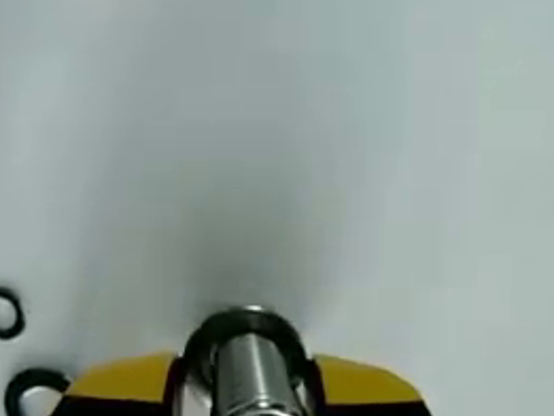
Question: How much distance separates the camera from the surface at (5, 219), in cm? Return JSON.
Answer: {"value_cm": 12.8}

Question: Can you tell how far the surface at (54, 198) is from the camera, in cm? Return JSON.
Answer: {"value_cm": 13.0}

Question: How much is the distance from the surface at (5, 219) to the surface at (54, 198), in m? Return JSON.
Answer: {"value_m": 0.020}

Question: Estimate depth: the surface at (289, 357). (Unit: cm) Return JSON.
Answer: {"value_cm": 12.1}

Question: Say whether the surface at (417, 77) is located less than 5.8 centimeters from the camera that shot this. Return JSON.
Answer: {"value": false}

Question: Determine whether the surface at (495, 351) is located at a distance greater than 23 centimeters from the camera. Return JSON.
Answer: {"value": false}

